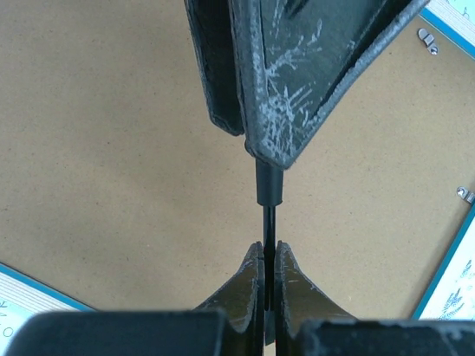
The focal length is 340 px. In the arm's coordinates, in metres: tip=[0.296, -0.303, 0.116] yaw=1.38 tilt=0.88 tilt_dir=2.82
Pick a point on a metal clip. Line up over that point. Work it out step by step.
Metal clip: at (425, 36)
Where the gripper would land: (252, 237)
Offset right in the image ≈ 0.134 m
Offset up in the image ≈ 0.153 m
Image right, in the arm's axes = (cos(yaw), sin(yaw)) = (cos(1.38), sin(1.38)) = (0.190, 0.982)
Image up, in the arm's axes = (-sin(yaw), cos(yaw)) = (-0.982, 0.190)
Move = offset right × image right + offset up × image up = 0.134 × (0.190, 0.982) + 0.153 × (-0.982, 0.190) = (-0.125, 0.161) m
Target = tip + move = (0.296, -0.303) + (-0.125, 0.161) = (0.171, -0.142) m
Distance to move = √((-0.125)² + 0.161²) = 0.204 m
Lined up already (within 0.02 m)? 0.204 ≥ 0.02, so no
